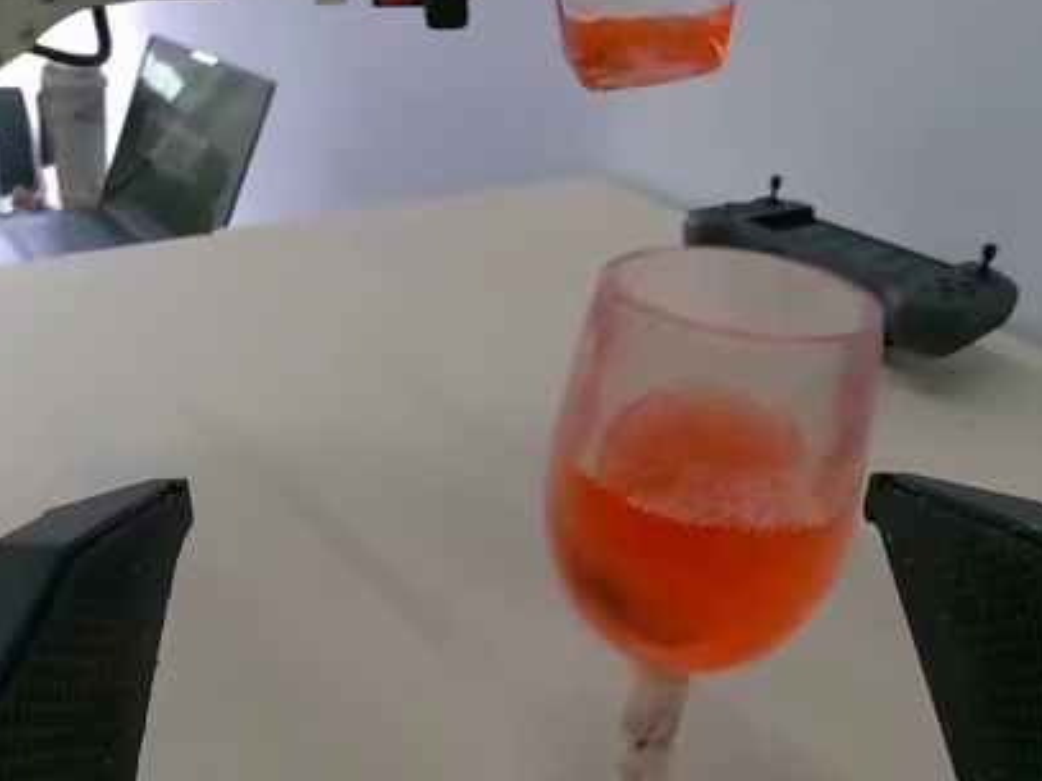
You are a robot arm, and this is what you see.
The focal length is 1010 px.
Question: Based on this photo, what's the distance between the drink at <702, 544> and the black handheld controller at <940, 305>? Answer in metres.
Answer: About 0.430m

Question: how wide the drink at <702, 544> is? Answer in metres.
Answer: About 0.059m

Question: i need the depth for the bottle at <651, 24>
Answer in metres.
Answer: About 0.315m

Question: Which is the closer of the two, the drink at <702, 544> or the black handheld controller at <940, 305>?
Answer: The drink

